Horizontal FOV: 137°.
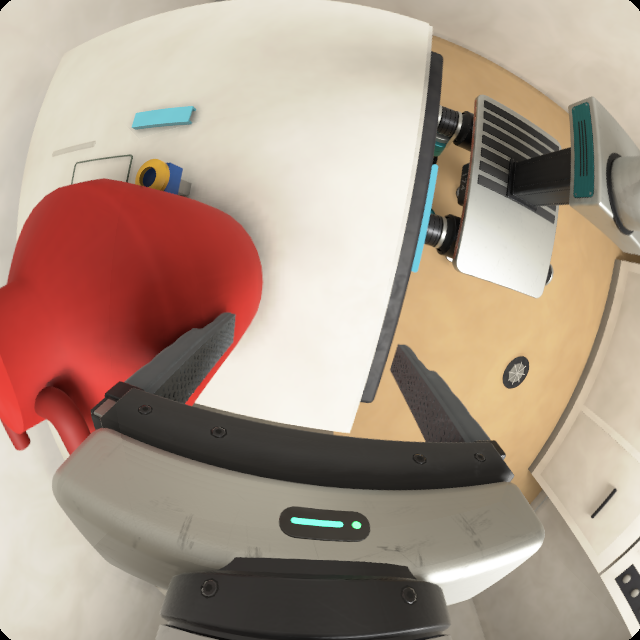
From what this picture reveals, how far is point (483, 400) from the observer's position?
159.0cm

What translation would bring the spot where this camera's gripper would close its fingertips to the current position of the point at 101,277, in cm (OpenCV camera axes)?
(-11.9, -4.2, -9.3)

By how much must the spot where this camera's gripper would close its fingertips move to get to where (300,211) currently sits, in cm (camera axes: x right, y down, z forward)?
(-2.5, -17.7, 16.2)

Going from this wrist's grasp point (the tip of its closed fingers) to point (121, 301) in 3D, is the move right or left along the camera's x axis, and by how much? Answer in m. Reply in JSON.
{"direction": "left", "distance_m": 0.108}

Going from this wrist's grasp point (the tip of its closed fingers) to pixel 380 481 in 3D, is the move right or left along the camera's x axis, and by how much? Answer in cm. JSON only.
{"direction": "right", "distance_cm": 1.9}

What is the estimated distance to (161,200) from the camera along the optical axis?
0.163 meters

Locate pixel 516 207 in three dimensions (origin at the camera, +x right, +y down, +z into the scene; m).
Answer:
(0.545, -0.312, 0.559)

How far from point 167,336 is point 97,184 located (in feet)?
0.398

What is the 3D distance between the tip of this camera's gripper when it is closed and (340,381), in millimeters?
258

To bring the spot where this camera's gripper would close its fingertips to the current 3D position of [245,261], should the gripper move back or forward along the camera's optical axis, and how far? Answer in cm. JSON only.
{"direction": "forward", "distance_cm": 7.7}

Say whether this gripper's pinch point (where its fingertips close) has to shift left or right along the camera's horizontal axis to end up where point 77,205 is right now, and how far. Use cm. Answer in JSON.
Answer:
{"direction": "left", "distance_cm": 15.0}

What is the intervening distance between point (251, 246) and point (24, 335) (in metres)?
0.285

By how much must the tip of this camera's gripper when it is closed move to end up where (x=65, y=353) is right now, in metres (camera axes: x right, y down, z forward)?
(-0.144, 0.001, -0.103)

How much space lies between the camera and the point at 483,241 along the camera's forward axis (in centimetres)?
59.1

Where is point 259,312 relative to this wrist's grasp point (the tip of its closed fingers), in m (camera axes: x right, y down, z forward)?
(-0.091, -0.030, 0.205)

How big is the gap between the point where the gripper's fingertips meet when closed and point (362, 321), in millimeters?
221

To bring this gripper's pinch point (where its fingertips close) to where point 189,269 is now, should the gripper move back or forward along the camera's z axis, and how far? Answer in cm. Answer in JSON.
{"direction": "back", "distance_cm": 4.9}

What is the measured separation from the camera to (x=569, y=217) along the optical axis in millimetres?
1206

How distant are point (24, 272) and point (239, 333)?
0.220m

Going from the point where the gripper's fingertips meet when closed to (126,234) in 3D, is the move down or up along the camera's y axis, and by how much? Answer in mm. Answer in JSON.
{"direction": "up", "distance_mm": 68}
